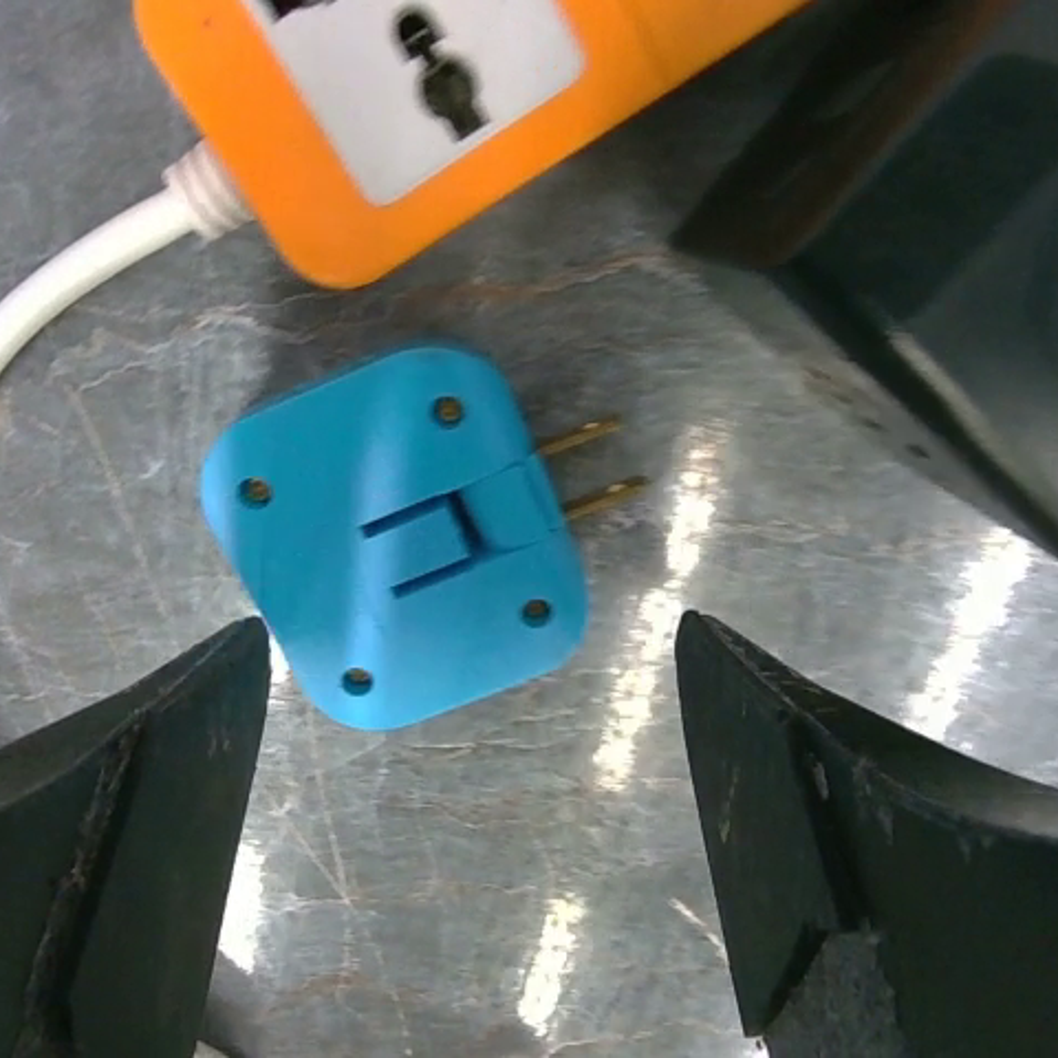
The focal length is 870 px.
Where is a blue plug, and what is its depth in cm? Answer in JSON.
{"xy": [384, 512], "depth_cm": 14.9}
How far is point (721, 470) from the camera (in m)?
0.163
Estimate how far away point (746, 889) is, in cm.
11.1
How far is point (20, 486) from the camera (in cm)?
16.3
